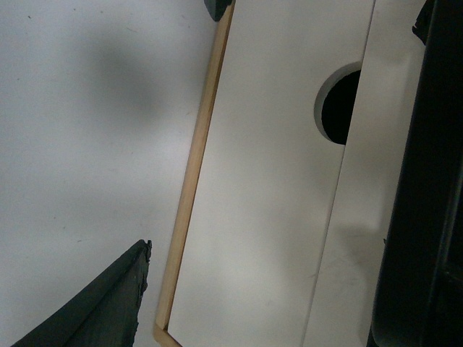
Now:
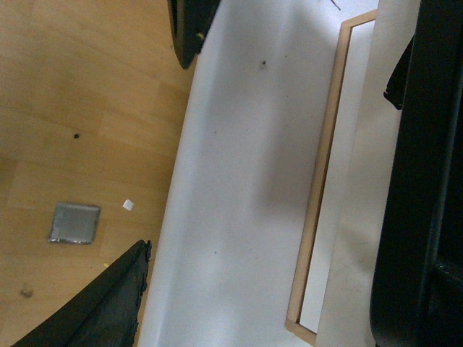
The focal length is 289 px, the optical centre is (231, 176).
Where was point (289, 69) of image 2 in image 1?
out of view
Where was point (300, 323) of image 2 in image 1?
[168, 331]
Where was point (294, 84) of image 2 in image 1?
out of view
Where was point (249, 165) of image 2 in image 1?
[57, 91]
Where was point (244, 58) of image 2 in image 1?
out of view
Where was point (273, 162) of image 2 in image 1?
[111, 91]
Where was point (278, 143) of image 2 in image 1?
[121, 62]
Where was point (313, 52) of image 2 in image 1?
out of view
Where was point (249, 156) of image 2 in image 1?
[56, 76]
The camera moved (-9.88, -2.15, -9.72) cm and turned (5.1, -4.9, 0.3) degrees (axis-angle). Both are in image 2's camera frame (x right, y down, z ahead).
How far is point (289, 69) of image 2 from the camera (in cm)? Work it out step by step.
In image 1: out of view, so can't triangulate
Depth by eye: about 29.0 cm
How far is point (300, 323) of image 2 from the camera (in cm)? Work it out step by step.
In image 1: (168, 331)
Lens distortion: small
Corrected for the turn = (168, 331) rotated by (-5.1, 4.9, -0.3) degrees = (192, 363)
Parallax in x = 192 - 300 = -108 px
Pixels from centre = 192 - 231 = -39 px
Depth = (focal length * move right - pixels from centre * move ahead) / parallax = (289 * (-9.88) - (-39) * (-9.72)) / (-108) = (-2855.32 - 379.08) / (-108) = -3234.4 / (-108) = 29.9 cm
